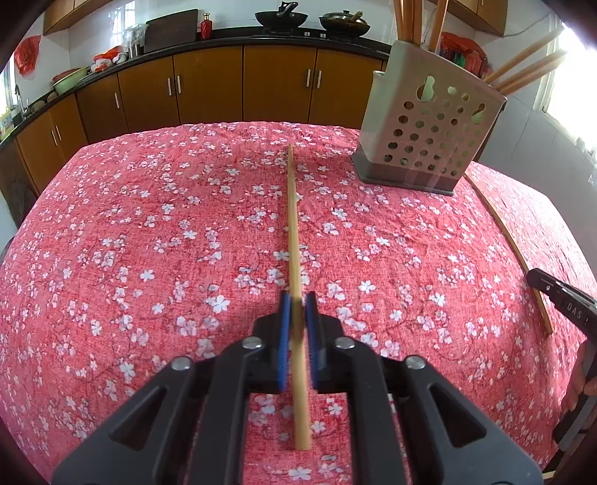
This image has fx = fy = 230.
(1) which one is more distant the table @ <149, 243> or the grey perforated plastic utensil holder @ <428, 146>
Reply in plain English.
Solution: It's the grey perforated plastic utensil holder.
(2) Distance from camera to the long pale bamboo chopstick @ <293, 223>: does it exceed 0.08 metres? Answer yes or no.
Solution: Yes
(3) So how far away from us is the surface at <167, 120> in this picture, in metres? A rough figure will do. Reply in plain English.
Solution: The depth is 1.05 metres.
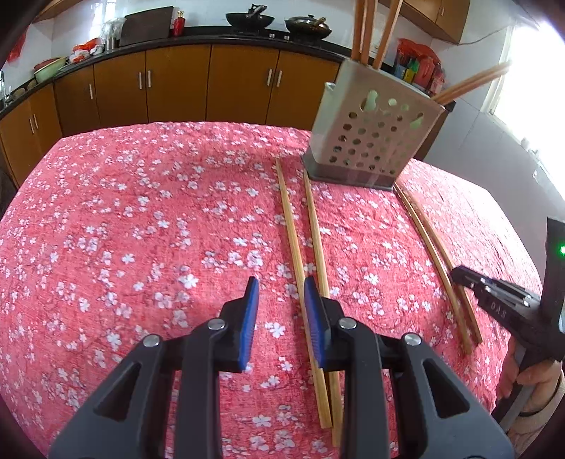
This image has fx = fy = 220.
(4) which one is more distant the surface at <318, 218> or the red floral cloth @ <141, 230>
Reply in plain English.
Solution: It's the surface at <318, 218>.
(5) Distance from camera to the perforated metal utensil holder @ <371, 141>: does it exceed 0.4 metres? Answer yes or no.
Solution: No
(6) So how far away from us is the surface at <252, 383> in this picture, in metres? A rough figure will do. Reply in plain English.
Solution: The depth is 0.11 metres.
